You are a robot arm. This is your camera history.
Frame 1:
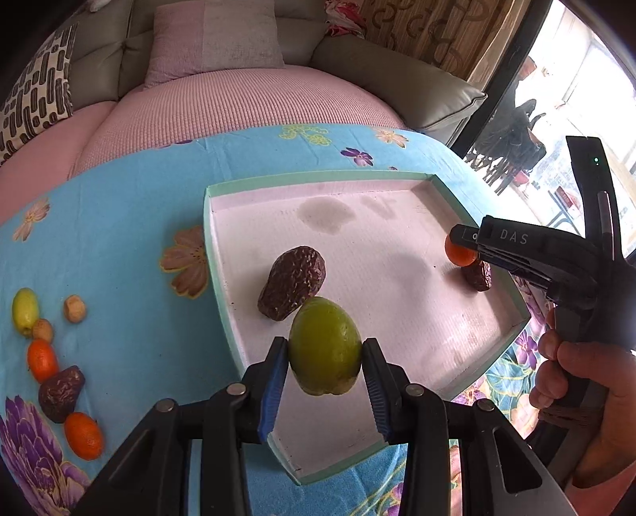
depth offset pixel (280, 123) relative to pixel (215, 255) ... 0.18 metres
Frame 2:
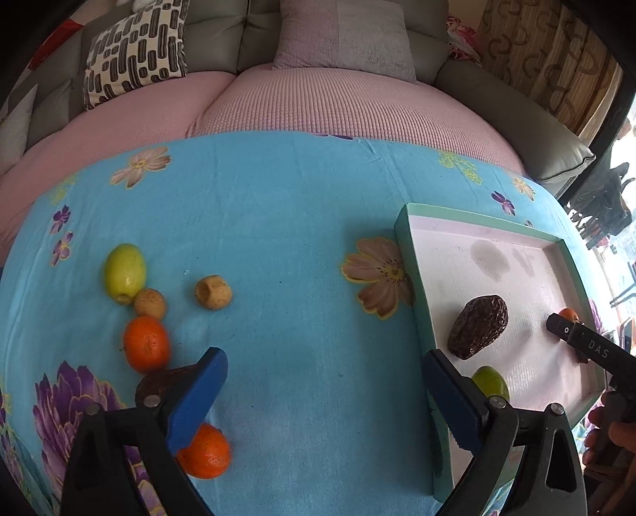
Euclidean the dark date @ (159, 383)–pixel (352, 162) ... 0.27 metres
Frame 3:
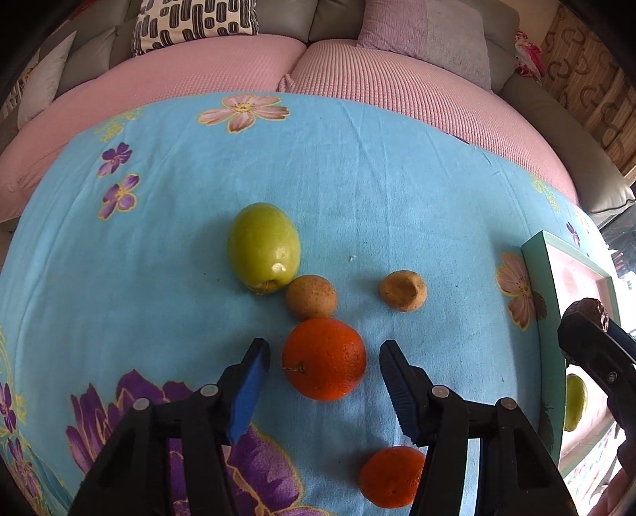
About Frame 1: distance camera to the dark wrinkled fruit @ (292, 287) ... 0.16 metres
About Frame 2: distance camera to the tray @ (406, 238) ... 0.18 metres
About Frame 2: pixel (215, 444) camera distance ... 0.10 metres
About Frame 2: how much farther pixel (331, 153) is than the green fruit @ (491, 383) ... 0.13 metres
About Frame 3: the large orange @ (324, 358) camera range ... 0.10 metres
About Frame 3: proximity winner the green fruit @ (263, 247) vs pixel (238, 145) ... The green fruit @ (263, 247)
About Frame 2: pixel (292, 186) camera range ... 0.22 metres
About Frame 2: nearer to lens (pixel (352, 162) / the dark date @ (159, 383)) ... The dark date @ (159, 383)
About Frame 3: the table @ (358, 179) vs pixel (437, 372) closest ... Pixel (437, 372)
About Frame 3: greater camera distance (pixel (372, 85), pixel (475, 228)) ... Pixel (372, 85)
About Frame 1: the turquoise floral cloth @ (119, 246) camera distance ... 0.17 metres
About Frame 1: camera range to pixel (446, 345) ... 0.20 metres
